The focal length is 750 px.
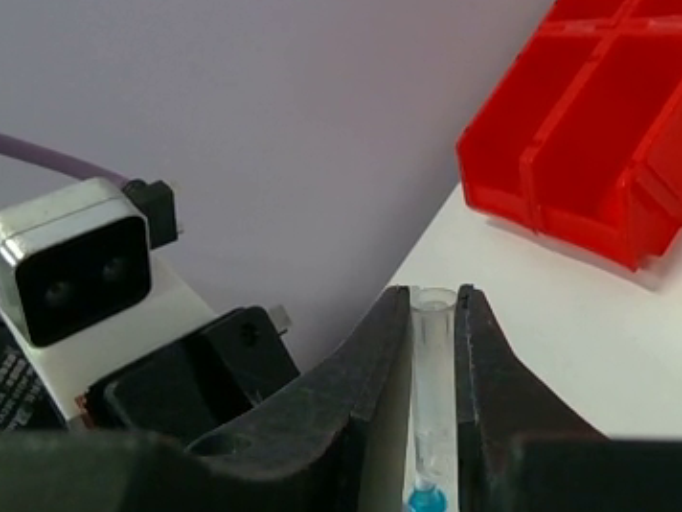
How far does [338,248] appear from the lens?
32.85 inches

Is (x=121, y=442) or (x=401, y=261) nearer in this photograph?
(x=121, y=442)

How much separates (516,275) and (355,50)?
304 millimetres

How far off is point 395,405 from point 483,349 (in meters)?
0.019

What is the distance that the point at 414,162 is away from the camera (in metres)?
0.841

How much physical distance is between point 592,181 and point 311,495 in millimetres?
599

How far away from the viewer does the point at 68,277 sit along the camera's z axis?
0.800ft

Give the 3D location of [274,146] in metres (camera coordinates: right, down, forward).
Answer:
(-0.065, -0.112, 0.784)

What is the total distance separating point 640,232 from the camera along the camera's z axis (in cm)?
50.1

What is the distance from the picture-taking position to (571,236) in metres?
0.572

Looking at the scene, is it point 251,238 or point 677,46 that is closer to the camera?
point 677,46

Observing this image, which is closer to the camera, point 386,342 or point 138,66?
point 386,342

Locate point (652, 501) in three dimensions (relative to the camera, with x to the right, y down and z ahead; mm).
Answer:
(13, 11, 31)

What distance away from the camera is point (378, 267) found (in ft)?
2.806

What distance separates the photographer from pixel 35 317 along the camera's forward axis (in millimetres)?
243

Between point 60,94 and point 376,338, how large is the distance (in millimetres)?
662

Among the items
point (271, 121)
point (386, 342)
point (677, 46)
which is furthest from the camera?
point (271, 121)

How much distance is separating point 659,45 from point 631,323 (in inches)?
8.53

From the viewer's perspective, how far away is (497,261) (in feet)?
2.231

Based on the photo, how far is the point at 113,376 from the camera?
0.245 metres

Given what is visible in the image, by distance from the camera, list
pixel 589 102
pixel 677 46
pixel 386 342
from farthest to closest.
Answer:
pixel 589 102 > pixel 677 46 > pixel 386 342

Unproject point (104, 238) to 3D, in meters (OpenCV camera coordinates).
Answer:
(-0.071, -0.006, 0.243)

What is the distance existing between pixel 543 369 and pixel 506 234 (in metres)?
0.168
